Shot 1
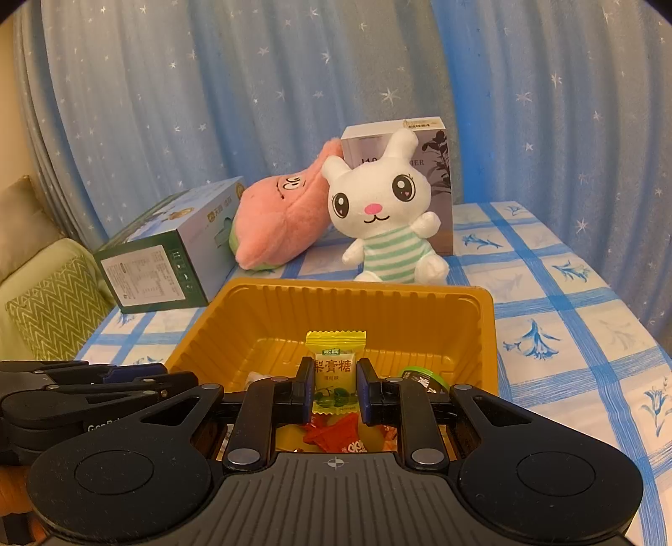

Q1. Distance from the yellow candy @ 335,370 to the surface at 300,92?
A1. 0.634m

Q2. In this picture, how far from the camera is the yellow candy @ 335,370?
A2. 0.140m

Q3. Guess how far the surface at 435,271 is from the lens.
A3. 0.316m

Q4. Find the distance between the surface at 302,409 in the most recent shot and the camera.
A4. 0.091m

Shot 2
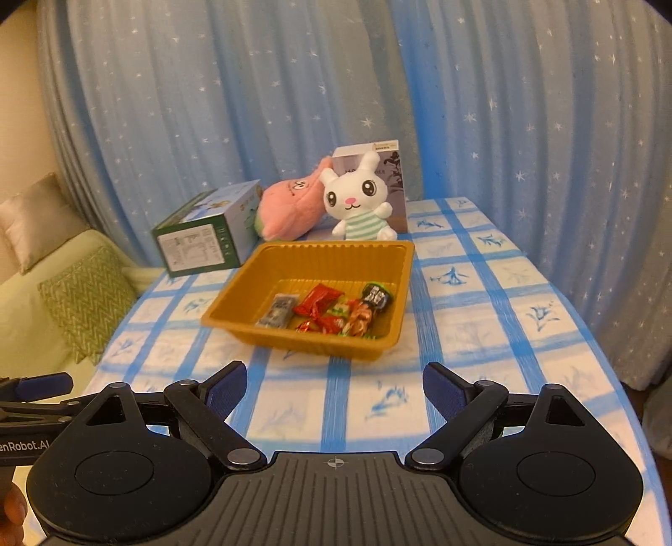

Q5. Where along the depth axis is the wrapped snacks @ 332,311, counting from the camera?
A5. 0.461m

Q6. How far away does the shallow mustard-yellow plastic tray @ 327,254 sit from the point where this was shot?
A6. 0.522m

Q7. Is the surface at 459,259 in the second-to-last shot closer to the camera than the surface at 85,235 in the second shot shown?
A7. yes

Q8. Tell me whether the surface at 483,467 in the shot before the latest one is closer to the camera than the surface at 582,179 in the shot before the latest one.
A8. yes

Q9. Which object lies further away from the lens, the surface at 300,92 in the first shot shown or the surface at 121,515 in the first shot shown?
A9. the surface at 300,92 in the first shot shown

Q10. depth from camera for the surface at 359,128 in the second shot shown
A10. 0.703m

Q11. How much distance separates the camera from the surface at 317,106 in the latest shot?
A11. 0.776m

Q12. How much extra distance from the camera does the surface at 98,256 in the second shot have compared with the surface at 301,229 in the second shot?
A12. 0.390m

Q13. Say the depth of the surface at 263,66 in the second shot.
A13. 0.691m

